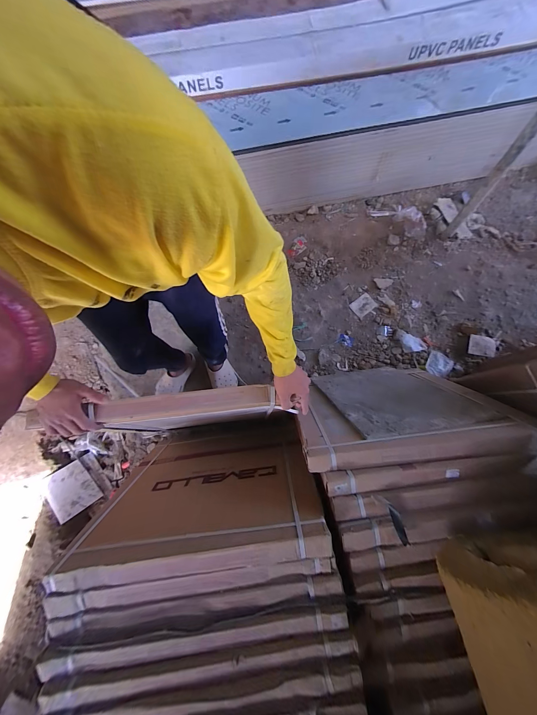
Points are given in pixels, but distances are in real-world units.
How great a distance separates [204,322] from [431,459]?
0.701 meters

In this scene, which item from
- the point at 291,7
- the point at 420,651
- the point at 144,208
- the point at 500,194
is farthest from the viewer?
the point at 500,194

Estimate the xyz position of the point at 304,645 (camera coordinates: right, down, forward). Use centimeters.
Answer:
(7.0, 56.2, 49.6)

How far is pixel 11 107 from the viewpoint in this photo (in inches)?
3.99

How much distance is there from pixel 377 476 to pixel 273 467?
32.1 centimetres

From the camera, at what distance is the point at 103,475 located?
1.275 m

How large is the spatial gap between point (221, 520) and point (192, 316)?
0.547m

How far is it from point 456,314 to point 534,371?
27.92 inches

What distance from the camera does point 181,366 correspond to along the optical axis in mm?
1087

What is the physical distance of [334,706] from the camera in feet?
1.540

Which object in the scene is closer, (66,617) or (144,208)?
(144,208)

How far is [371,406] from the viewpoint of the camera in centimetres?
81.6

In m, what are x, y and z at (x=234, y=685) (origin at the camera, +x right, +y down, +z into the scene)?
(-0.067, 0.639, 0.495)

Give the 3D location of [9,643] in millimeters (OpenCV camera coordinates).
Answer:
(-1085, 1200, 1068)

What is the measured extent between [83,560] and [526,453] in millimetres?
1046

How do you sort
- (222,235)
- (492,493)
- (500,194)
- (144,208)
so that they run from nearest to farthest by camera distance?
(144,208) → (222,235) → (492,493) → (500,194)

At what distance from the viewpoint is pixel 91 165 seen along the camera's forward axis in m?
0.123

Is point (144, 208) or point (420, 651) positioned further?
point (420, 651)

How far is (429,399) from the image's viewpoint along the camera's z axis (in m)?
0.835

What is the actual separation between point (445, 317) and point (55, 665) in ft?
5.734

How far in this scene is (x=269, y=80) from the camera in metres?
1.122

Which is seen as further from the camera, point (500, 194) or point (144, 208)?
point (500, 194)

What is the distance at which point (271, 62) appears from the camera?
1.081 m
